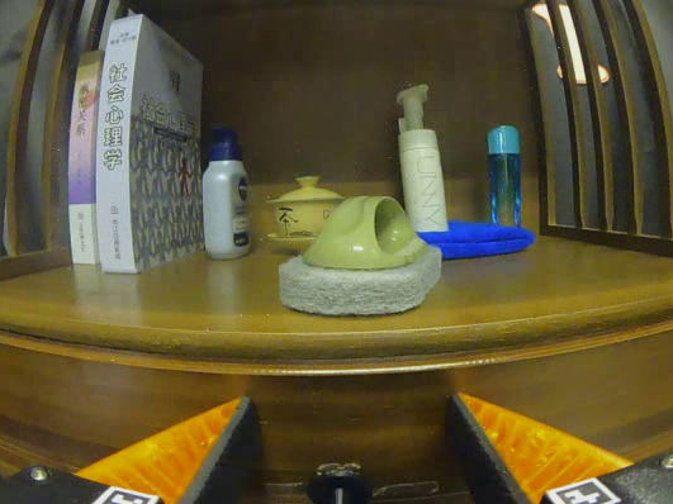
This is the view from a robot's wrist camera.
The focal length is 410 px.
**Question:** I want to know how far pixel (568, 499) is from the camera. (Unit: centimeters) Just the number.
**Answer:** 6.4

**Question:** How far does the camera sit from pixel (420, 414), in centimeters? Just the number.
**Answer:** 14.9

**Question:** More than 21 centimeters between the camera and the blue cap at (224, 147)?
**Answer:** Yes.

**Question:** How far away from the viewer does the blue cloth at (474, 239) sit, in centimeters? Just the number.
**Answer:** 34.9

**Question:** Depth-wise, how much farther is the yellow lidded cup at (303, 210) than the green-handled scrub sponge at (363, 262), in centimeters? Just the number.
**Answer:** 18.8

